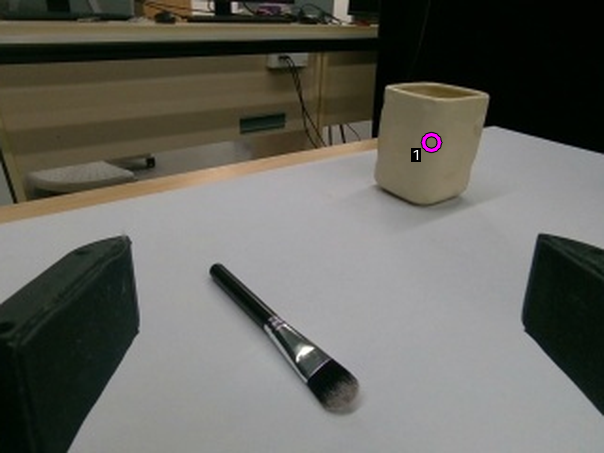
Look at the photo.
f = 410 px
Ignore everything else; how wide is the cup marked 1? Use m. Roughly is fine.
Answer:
0.10m
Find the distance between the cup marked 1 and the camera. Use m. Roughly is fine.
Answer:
0.38m
